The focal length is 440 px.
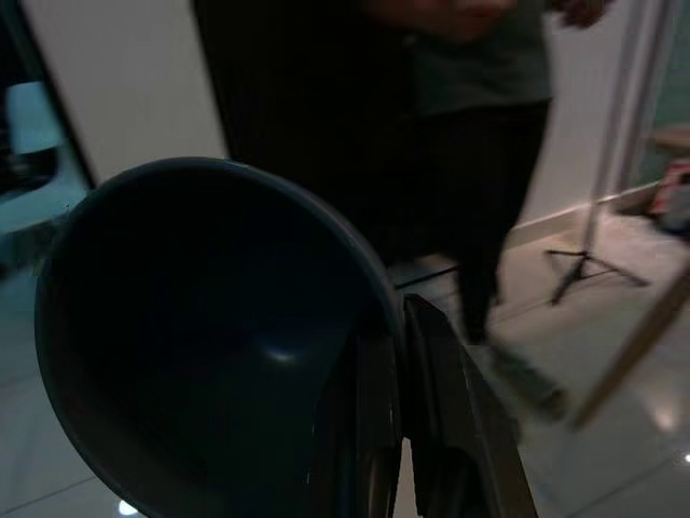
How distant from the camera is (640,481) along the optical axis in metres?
0.87

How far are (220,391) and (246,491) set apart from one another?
0.03 metres

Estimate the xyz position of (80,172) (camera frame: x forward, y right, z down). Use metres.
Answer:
(1.030, -0.606, -0.190)

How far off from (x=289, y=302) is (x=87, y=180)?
109.0 centimetres

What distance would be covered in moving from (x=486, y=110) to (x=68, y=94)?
0.89m

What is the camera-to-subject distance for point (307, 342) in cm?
14.1

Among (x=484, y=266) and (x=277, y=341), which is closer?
(x=277, y=341)

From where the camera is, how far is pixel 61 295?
11.0 cm

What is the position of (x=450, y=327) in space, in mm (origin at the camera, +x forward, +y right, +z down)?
(93, 23, 15)

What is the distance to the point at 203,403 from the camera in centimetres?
13.5

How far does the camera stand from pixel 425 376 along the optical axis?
0.07 metres

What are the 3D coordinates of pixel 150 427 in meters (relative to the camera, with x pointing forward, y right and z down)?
(0.126, -0.054, 0.050)

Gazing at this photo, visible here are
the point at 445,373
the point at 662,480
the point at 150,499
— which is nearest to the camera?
the point at 445,373

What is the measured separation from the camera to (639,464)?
892 millimetres

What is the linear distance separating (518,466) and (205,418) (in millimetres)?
96

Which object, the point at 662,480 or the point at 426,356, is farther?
the point at 662,480

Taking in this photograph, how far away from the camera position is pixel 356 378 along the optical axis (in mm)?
74

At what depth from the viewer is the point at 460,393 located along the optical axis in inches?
2.79

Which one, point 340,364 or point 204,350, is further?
point 204,350

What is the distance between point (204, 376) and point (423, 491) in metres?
0.08

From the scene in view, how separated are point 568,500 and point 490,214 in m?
0.59

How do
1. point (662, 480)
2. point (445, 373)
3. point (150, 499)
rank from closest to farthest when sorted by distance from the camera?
point (445, 373) < point (150, 499) < point (662, 480)

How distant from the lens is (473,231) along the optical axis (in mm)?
999
